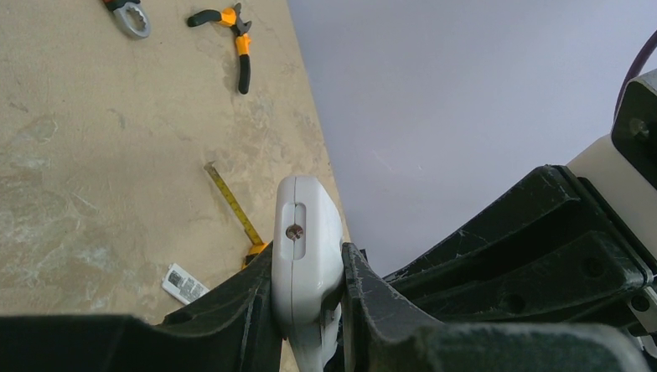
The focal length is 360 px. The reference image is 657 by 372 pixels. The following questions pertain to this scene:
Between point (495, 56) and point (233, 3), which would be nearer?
point (233, 3)

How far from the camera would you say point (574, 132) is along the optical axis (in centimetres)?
65.0

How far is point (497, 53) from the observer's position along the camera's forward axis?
659 millimetres

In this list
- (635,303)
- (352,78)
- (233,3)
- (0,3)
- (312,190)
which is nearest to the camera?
(312,190)

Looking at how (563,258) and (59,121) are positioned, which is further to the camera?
(59,121)

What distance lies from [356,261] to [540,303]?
3.29 inches

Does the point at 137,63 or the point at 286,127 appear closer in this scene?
the point at 137,63

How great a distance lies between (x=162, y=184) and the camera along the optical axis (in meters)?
0.314

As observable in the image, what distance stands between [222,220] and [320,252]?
0.979 ft

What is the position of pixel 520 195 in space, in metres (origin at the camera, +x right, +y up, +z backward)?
(0.088, -0.004, -0.162)

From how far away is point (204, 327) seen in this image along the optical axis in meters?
0.065

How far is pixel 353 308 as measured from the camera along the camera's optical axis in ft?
0.273

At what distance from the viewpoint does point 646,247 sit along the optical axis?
0.461 feet

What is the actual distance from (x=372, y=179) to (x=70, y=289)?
2.024 ft

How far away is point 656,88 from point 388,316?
0.127 metres

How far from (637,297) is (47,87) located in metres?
0.341

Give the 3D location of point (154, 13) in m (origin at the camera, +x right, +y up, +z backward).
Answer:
(-0.169, 0.167, -0.350)

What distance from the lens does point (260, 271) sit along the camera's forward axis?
0.346 feet

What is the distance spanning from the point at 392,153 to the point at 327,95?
186 millimetres

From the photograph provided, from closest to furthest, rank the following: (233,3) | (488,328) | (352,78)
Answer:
(488,328), (233,3), (352,78)

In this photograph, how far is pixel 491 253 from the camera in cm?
16.4

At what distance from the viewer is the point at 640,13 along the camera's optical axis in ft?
1.920

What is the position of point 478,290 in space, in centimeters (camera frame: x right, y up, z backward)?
(6.6, -4.6, -15.6)
